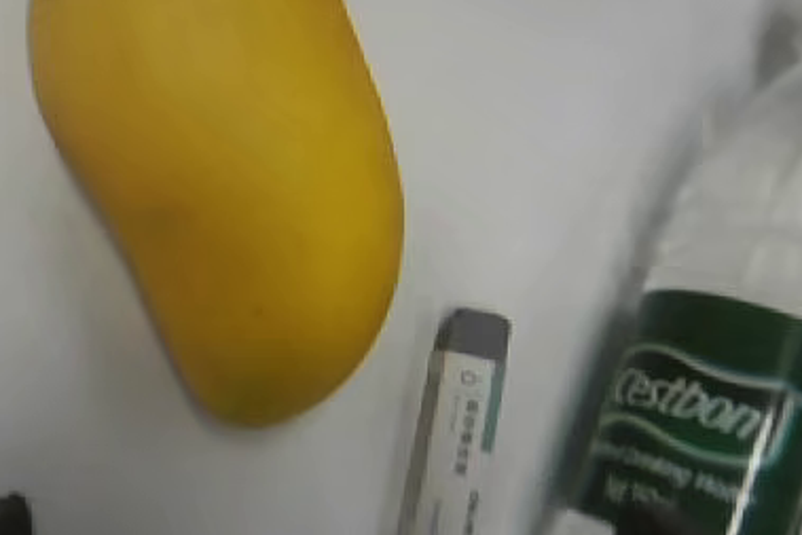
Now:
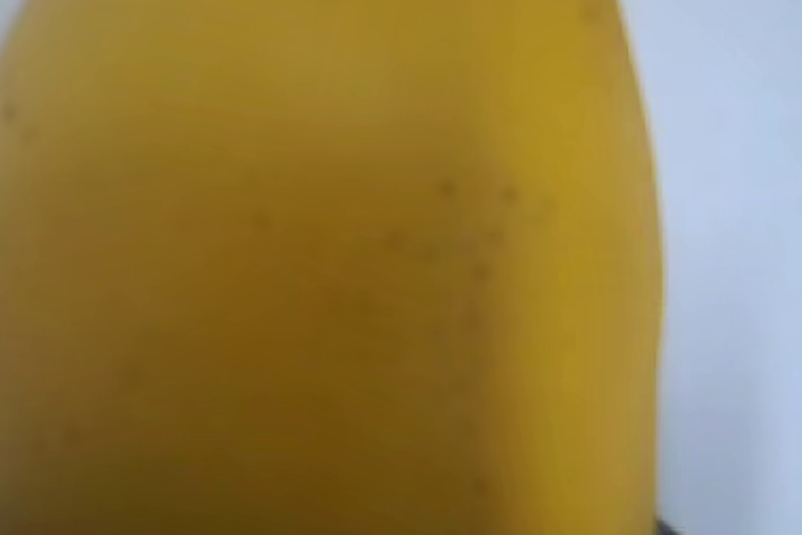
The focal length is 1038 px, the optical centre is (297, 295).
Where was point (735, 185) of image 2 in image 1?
[463, 23]
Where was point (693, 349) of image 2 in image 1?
[451, 112]
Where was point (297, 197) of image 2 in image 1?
out of view
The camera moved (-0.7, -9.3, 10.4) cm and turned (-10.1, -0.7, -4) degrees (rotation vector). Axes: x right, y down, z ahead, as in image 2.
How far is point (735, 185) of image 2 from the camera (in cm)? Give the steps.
In image 1: (463, 23)
Lens distortion: small
Without the rotation = (463, 23) rotated by (10.1, 0.7, 4) degrees = (514, -171)
Disparity in y = -171 - 185 = -356 px
Pixels from centre = -171 - 295 = -466 px
Depth = (focal length × move down - pixels from centre × move ahead) / disparity = (1038 × (-9.3) - (-466) × 10.4) / (-356) = (-9653.4 - (-4846.4)) / (-356) = -4807 / (-356) = 13.5 cm
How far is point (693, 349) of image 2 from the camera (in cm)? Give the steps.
In image 1: (451, 112)
Lens distortion: small
Without the rotation = (451, 112) rotated by (10.1, 0.7, 4) degrees = (491, -73)
Disparity in y = -73 - 349 = -422 px
Pixels from centre = -73 - 295 = -368 px
Depth = (focal length × move down - pixels from centre × move ahead) / disparity = (1038 × (-9.3) - (-368) × 10.4) / (-422) = (-9653.4 - (-3827.2)) / (-422) = -5826.2 / (-422) = 13.8 cm
